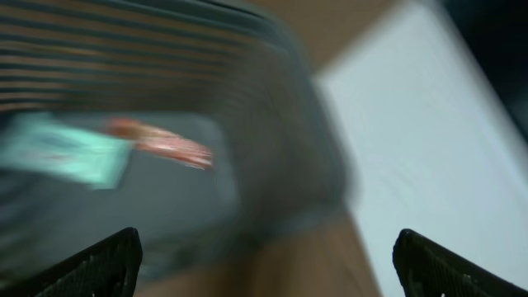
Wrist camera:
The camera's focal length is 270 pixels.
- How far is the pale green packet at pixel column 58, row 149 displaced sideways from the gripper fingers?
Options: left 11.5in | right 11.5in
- left 11.5in
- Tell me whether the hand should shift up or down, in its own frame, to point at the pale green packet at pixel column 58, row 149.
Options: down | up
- down
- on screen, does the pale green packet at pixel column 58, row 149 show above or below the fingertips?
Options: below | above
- above
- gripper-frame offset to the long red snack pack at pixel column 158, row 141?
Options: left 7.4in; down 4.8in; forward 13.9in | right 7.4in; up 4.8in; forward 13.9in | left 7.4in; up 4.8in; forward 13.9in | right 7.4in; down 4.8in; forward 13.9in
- left 7.4in; down 4.8in; forward 13.9in
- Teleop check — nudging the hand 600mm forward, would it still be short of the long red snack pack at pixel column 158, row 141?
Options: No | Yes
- No
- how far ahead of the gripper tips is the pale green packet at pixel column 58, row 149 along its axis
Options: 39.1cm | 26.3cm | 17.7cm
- 26.3cm
